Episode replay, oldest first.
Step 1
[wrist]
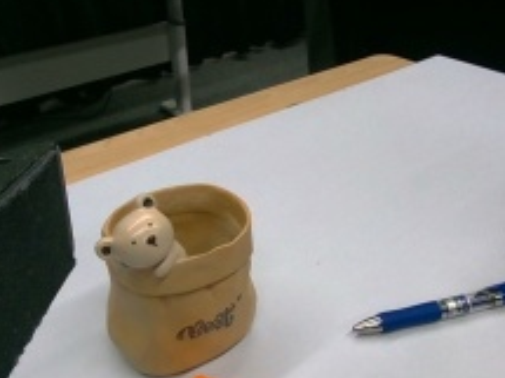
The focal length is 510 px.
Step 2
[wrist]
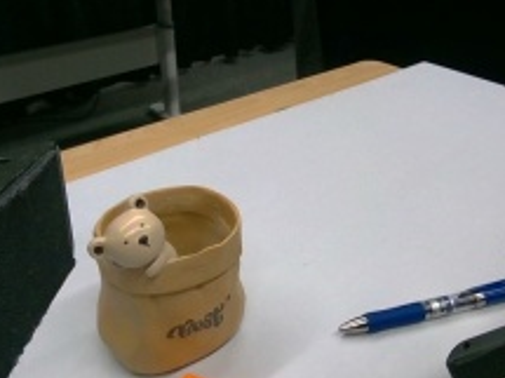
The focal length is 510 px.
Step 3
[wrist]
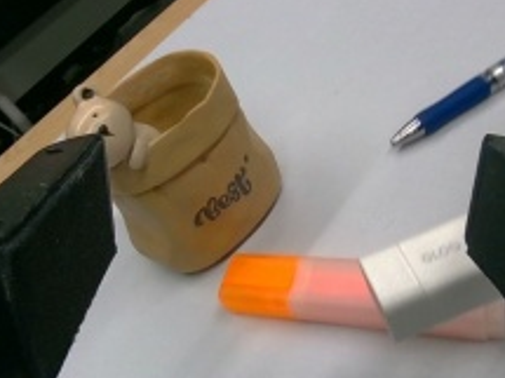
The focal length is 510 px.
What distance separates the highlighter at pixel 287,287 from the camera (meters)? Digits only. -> 0.212
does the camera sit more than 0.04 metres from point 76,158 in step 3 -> Yes
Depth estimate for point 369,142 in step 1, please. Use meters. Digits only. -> 0.510
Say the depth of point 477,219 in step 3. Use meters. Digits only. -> 0.103
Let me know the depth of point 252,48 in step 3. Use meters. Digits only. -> 0.387
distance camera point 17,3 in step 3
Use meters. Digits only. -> 1.868
